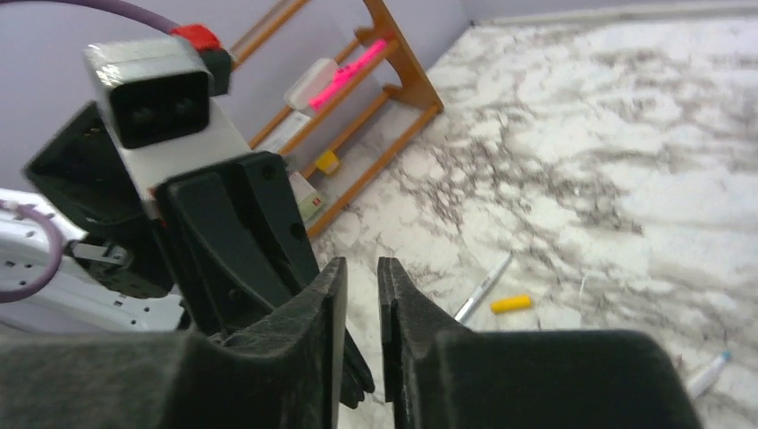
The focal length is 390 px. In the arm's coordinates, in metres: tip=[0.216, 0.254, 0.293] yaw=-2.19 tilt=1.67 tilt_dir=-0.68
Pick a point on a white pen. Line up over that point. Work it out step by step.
White pen: pixel (703, 379)
Where the gripper would land: below the picture
Error right in the picture ≈ 0.123 m
Error up in the picture ≈ 0.026 m
Picture right, in the arm's axes = (cos(yaw), sin(yaw)) = (cos(-2.19), sin(-2.19)) = (-0.580, -0.814)
Picture up, in the arm's axes = (-sin(yaw), cos(yaw)) = (0.814, -0.580)
Move = error right * picture right + error up * picture up = 0.123 * (-0.580, -0.814) + 0.026 * (0.814, -0.580) = (-0.050, -0.115) m
Target = tip + move = (0.216, 0.254) + (-0.050, -0.115) = (0.166, 0.139) m
Distance to move = sqrt((-0.050)^2 + (-0.115)^2) = 0.125 m
Lined up before the move (within 0.02 m)? 0.125 >= 0.02, so no
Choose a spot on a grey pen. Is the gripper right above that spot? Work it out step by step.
Grey pen: pixel (472, 303)
Where the gripper would land: below the picture
Error right in the picture ≈ -0.036 m
Error up in the picture ≈ 0.147 m
Picture right, in the arm's axes = (cos(yaw), sin(yaw)) = (cos(-2.19), sin(-2.19)) = (-0.580, -0.814)
Picture up, in the arm's axes = (-sin(yaw), cos(yaw)) = (0.814, -0.580)
Move = error right * picture right + error up * picture up = -0.036 * (-0.580, -0.814) + 0.147 * (0.814, -0.580) = (0.141, -0.056) m
Target = tip + move = (0.216, 0.254) + (0.141, -0.056) = (0.357, 0.198) m
Distance to move = sqrt(0.141^2 + (-0.056)^2) = 0.152 m
Lined up (within 0.02 m)? 0.152 >= 0.02, so no
